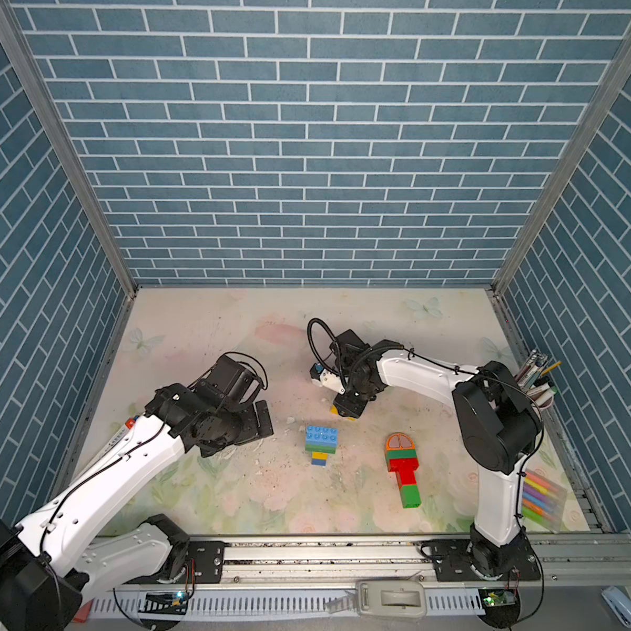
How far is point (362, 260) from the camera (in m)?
1.197
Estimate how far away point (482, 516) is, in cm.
64.6
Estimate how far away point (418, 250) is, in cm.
116.8
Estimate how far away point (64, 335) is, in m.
0.928
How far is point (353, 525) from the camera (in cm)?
80.3
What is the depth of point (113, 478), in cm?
44.8
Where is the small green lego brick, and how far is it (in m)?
(410, 495), 0.821 m
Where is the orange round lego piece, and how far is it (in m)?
(396, 441), 0.886 m
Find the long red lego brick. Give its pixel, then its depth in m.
(396, 464), 0.860 m
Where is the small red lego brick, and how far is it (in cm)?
(408, 475), 84.5 cm
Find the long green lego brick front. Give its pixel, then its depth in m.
(391, 455), 0.894 m
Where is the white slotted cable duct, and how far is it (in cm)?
(314, 602), 71.7 cm
